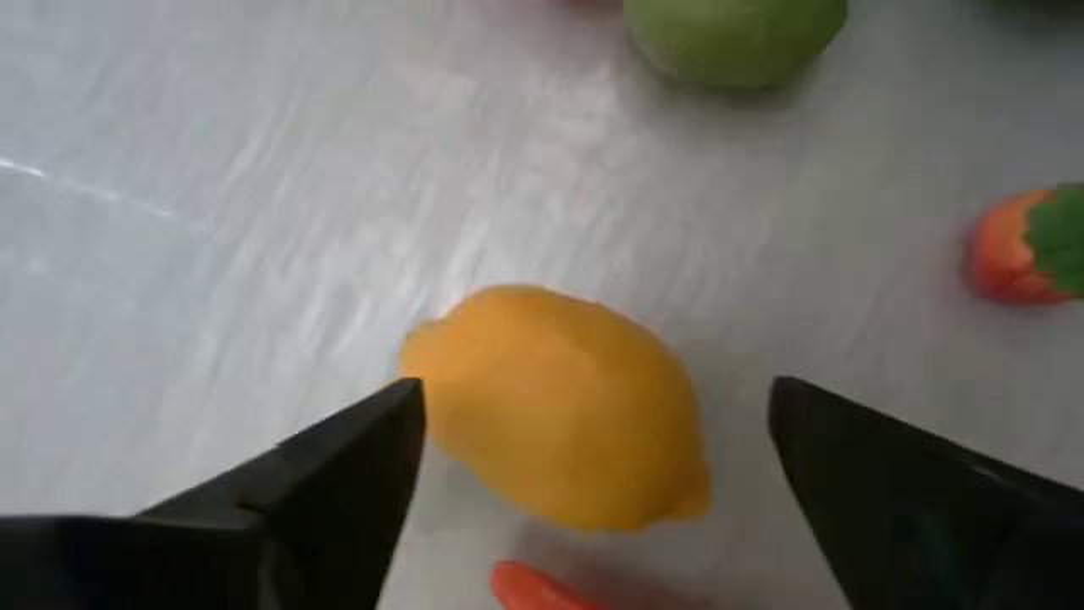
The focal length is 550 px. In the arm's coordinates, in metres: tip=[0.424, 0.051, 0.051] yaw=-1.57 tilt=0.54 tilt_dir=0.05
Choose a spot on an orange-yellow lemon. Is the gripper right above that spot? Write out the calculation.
Orange-yellow lemon: at (556, 407)
Spot straight below the gripper: (598, 405)
Error right in the image ~ -0.009 m
Error up in the image ~ 0.000 m
Image right, in the arm's axes = (cos(yaw), sin(yaw)) = (cos(-1.57), sin(-1.57)) = (0.001, -1.000)
Image up, in the arm's axes = (-sin(yaw), cos(yaw)) = (1.000, 0.001)
Move = error right * image right + error up * image up = -0.009 * (0.001, -1.000) + 0.000 * (1.000, 0.001) = (0.000, 0.009) m
Target = tip + move = (0.424, 0.051) + (0.000, 0.009) = (0.424, 0.060) m
Distance to move = sqrt(0.000**2 + 0.009**2) = 0.009 m
Lined up (within 0.02 m)? 0.009 < 0.02, so yes
